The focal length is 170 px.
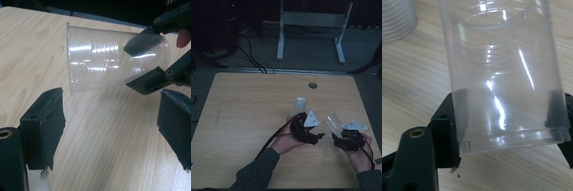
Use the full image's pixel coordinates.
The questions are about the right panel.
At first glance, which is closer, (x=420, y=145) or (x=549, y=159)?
(x=420, y=145)

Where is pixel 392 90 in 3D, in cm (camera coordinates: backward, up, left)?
(-17.1, 0.4, 8.1)

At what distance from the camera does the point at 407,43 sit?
19.7cm

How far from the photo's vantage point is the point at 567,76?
19.0 centimetres

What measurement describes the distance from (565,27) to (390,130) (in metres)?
0.239

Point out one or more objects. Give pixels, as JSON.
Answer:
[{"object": "clear cup", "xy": [505, 75]}]

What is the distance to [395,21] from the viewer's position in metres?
0.178

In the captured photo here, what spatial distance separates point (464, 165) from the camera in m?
0.145

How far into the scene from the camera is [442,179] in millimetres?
140

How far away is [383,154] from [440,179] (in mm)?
50

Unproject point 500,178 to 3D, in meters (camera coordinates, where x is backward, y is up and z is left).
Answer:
(-0.141, -0.069, -0.019)

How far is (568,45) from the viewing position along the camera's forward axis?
0.689 feet

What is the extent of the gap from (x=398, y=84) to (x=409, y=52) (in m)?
0.041

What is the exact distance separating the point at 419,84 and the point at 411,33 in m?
0.068

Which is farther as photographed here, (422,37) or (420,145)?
(422,37)

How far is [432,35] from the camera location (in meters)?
0.204

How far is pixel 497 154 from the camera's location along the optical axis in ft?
0.490

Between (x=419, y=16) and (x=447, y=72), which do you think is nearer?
(x=447, y=72)
